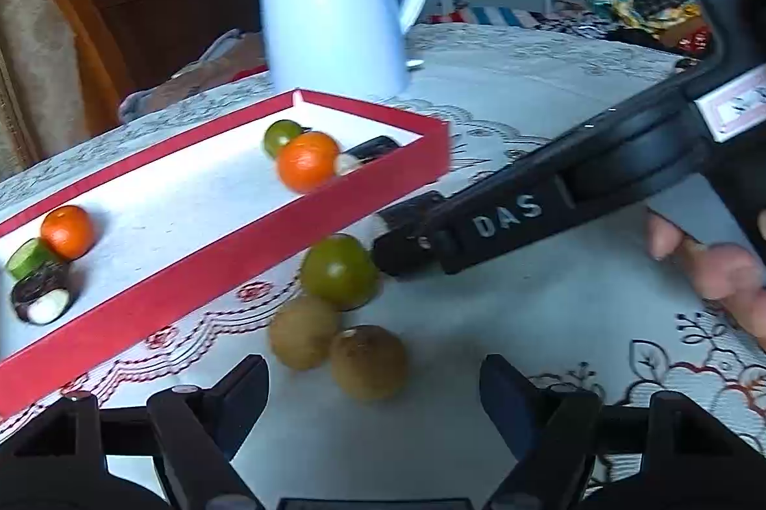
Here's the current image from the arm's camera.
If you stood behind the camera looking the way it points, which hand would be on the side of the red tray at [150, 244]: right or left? Left.
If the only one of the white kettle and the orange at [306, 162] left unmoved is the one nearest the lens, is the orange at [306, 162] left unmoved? Yes.
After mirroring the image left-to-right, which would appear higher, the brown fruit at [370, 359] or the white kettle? The white kettle.
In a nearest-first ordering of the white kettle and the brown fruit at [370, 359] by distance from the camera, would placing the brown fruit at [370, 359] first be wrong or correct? Correct.
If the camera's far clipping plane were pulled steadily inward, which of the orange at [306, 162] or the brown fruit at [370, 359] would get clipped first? The orange.
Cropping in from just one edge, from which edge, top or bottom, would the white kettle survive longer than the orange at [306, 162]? Bottom.
